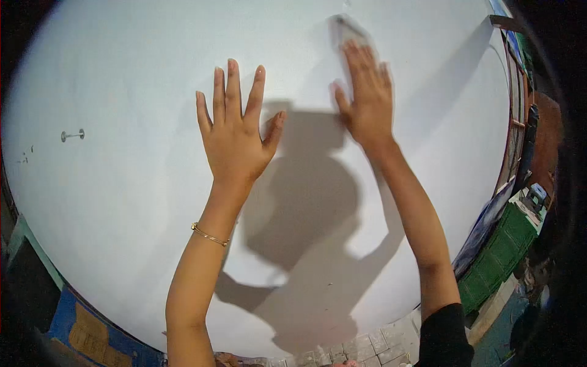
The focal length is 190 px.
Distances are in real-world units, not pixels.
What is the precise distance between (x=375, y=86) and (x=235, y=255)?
1.277ft

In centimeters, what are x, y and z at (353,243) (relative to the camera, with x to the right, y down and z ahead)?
(16.0, 13.2, 39.2)

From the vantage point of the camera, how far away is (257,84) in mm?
210

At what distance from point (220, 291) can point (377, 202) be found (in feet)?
1.407

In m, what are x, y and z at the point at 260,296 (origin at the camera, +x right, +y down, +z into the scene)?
(-0.060, 0.300, 0.442)

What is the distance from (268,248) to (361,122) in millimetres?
282

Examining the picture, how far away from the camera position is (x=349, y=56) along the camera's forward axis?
7.89 inches

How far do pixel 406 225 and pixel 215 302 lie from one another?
50.2cm

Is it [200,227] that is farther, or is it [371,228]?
[371,228]

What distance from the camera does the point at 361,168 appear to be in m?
0.295

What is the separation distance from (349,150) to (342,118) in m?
0.052

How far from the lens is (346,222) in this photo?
355mm

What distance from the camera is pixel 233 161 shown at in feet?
0.744

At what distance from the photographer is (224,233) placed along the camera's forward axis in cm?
23.2

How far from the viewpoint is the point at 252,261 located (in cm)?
37.5

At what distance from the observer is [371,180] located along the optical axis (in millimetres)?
311

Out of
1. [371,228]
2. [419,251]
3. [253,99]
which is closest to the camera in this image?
[253,99]

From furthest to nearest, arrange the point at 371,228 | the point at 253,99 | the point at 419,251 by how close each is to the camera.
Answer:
the point at 371,228 → the point at 419,251 → the point at 253,99

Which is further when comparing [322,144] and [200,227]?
[322,144]

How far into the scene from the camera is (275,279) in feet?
1.365

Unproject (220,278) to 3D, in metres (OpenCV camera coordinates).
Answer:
(-0.147, 0.221, 0.389)

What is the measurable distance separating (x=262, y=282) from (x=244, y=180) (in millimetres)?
299
